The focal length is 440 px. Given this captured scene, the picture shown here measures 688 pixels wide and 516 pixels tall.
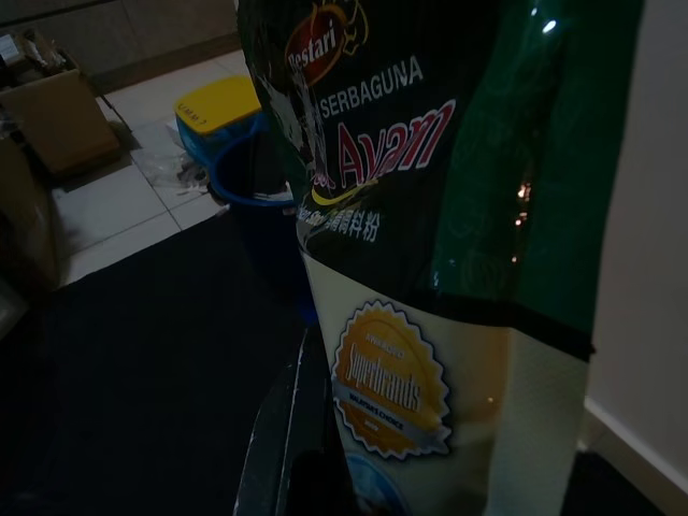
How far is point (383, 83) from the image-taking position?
62 millimetres

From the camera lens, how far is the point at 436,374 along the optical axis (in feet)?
0.196

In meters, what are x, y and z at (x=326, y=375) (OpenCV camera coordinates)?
(-0.003, 0.021, 0.075)

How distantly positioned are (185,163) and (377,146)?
1385 mm

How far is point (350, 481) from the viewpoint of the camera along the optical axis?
0.068m

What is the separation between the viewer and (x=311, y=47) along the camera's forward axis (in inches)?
2.74

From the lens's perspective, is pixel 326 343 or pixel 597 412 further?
pixel 597 412

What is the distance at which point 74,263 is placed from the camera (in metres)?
1.139

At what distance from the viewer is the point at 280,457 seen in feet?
0.217

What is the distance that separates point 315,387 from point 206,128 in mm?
1062

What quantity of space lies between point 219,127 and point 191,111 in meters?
0.122

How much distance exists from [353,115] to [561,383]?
4.8 cm

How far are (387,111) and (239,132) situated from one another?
106.1cm

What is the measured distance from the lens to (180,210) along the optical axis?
4.085 feet

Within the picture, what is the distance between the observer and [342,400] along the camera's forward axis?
6.7 centimetres

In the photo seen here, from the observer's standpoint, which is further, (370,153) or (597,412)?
(597,412)

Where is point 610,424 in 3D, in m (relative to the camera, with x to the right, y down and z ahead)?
(0.398, 0.254, 0.656)

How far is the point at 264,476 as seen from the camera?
0.212 ft

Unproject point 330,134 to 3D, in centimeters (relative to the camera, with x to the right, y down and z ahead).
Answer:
(-0.2, -2.0, 7.3)

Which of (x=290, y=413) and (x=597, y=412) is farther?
(x=597, y=412)
